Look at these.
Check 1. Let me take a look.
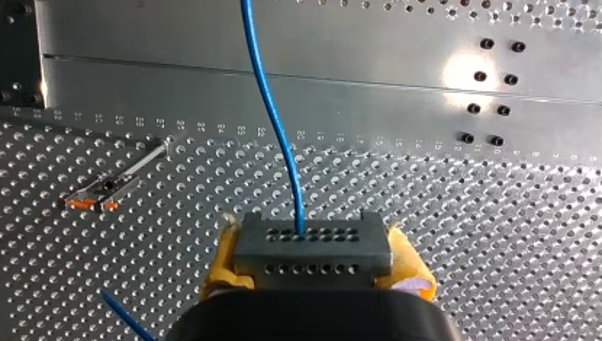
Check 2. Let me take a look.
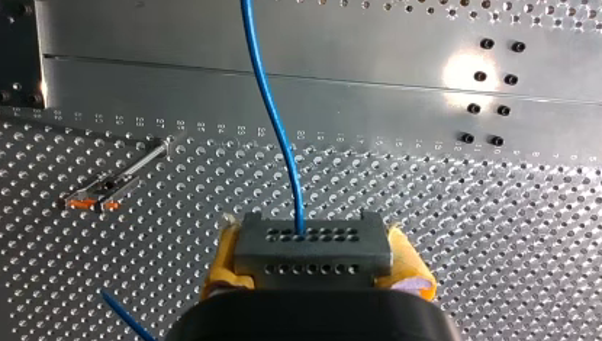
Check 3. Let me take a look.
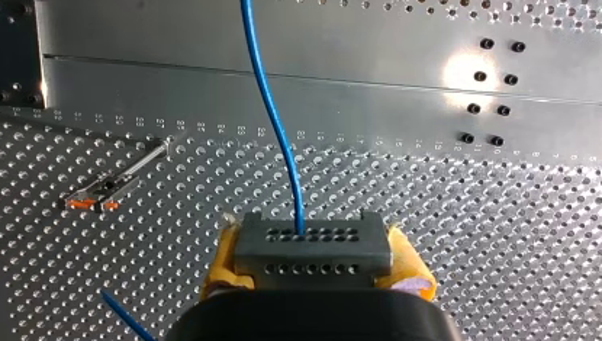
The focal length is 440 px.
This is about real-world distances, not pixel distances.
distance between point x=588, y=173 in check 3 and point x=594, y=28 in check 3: 144 millimetres.
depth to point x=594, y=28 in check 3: 411 millimetres.
